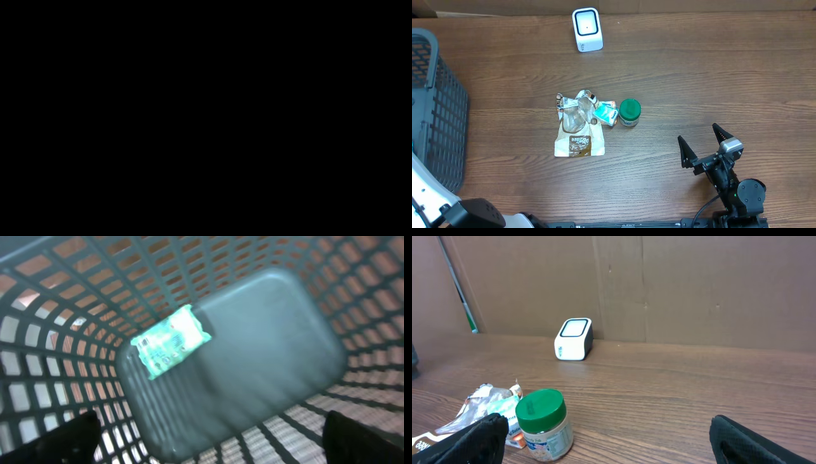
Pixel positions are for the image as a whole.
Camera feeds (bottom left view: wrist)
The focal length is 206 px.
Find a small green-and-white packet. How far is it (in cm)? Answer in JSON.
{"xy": [169, 341], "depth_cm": 34.7}
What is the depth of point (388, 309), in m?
0.232
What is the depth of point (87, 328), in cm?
28.4
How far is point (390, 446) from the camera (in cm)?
6.2
